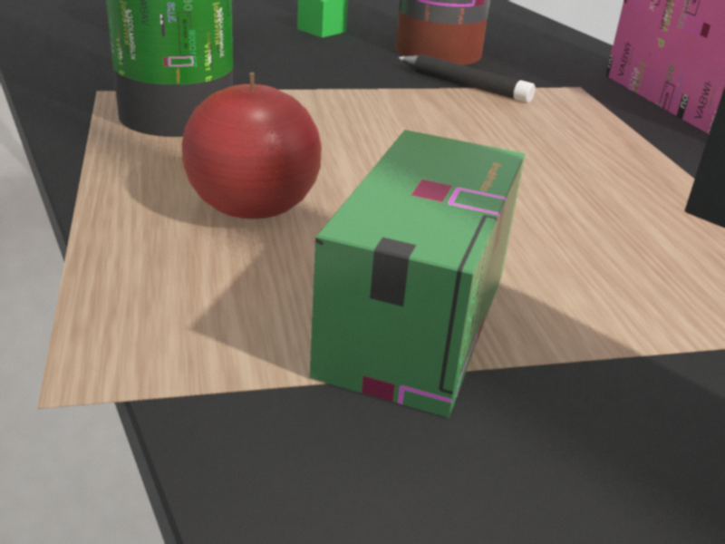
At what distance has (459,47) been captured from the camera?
0.764 m

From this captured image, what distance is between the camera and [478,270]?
32.1 centimetres

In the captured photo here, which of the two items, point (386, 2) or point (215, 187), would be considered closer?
point (215, 187)

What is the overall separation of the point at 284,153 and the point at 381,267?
5.83 inches

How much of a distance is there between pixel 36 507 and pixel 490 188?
112.6 cm

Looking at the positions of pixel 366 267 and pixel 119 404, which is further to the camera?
pixel 119 404

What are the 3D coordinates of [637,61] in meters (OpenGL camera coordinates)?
(0.254, 0.194, -0.731)

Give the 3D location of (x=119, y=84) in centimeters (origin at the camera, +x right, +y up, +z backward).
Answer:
(-17.8, 13.7, -57.8)

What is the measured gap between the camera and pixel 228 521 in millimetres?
294

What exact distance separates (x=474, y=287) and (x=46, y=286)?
5.309ft

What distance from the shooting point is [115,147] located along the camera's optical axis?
1.840 feet

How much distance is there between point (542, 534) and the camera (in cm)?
29.9

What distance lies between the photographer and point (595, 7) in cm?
275.4

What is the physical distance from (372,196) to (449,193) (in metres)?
0.036

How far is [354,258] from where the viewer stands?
1.057ft

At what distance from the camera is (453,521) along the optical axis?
0.987ft

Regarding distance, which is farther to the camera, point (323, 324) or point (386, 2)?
point (386, 2)
